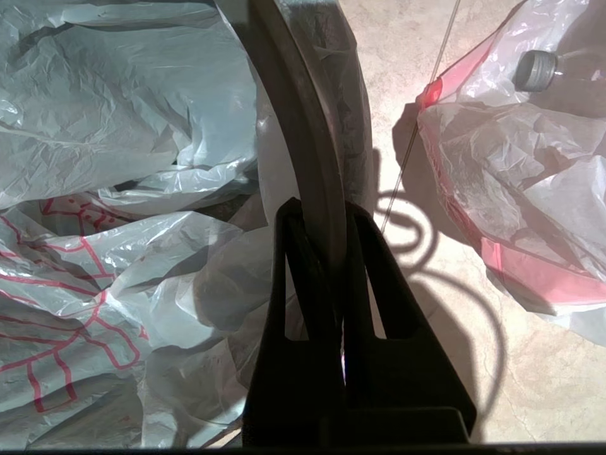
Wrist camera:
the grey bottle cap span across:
2.6 cm
